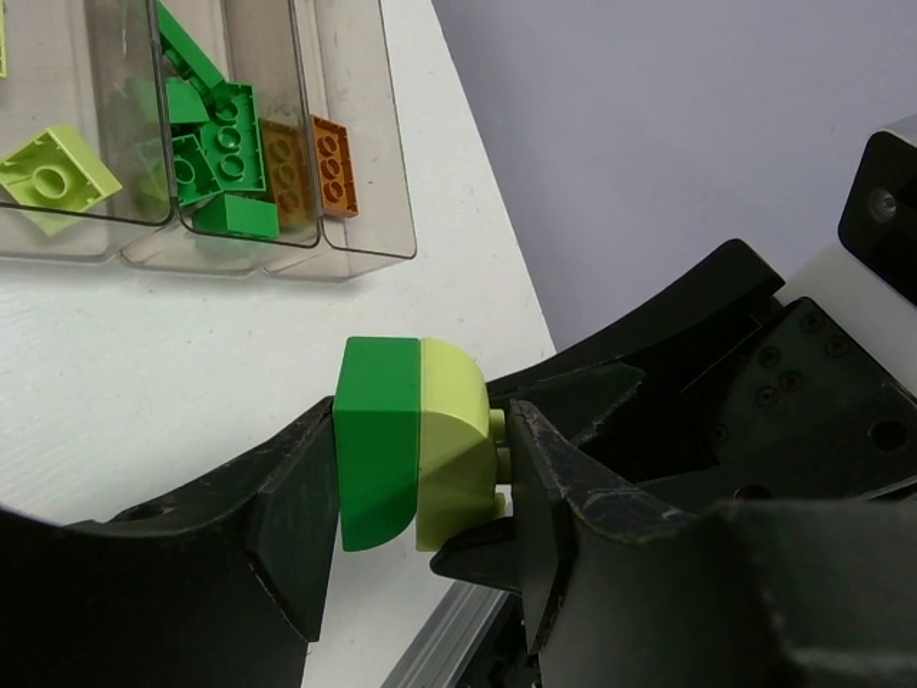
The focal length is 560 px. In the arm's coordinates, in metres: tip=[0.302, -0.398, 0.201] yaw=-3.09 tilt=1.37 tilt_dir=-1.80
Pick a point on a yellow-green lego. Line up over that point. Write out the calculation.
Yellow-green lego: at (55, 172)
Where the gripper would land: (427, 412)
Error right in the image ≈ -0.057 m
Error up in the image ≈ 0.111 m
Image right, in the arm's axes = (cos(yaw), sin(yaw)) = (cos(-3.09), sin(-3.09)) = (-0.999, -0.052)
Image up, in the arm's axes = (-sin(yaw), cos(yaw)) = (0.052, -0.999)
Move = error right × image right + error up × image up = -0.057 × (-0.999, -0.052) + 0.111 × (0.052, -0.999) = (0.063, -0.108) m
New position = tip + move = (0.302, -0.398) + (0.063, -0.108) = (0.365, -0.506) m
Distance to move = √(0.063² + (-0.108)²) = 0.125 m
Lined up to begin with (within 0.02 m)? 0.125 ≥ 0.02, so no
